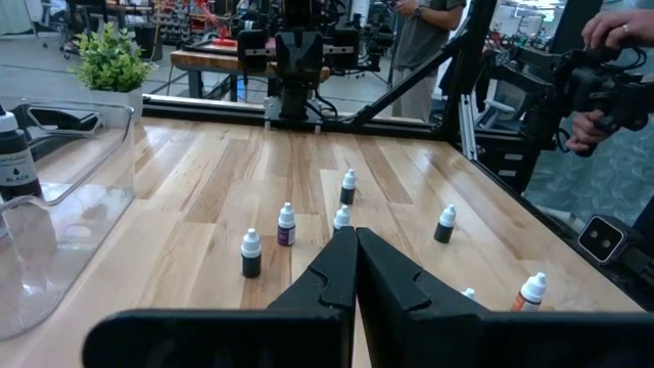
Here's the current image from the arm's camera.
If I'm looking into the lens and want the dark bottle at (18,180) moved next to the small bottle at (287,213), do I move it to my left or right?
left
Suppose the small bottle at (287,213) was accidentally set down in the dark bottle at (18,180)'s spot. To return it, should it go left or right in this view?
right
